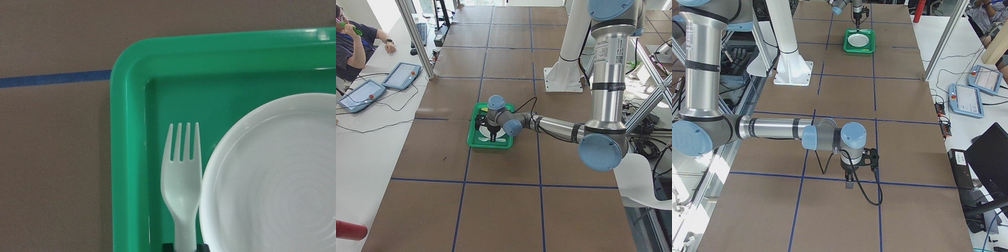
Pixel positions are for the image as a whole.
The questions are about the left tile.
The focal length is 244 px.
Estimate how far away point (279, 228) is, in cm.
18.2
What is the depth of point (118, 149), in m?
0.17
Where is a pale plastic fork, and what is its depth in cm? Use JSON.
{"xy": [180, 178], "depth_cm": 14.9}
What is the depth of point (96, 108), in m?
0.21
